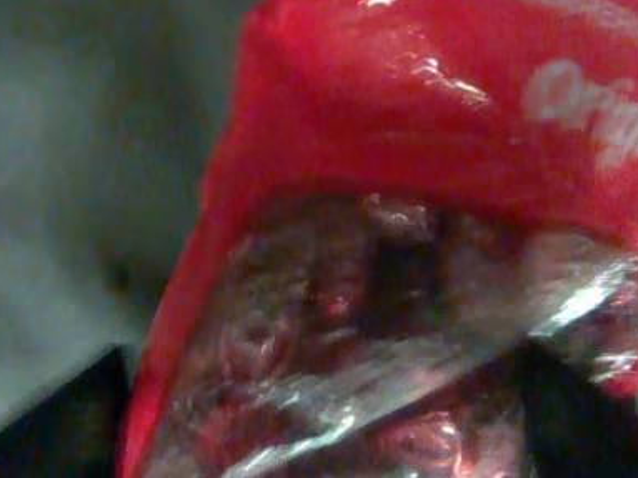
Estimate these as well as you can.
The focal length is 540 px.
(1) Follow the gripper's pointing line: does it get within 20 mm of the red bag @ (540, 139)? Answer yes or no.
Solution: no
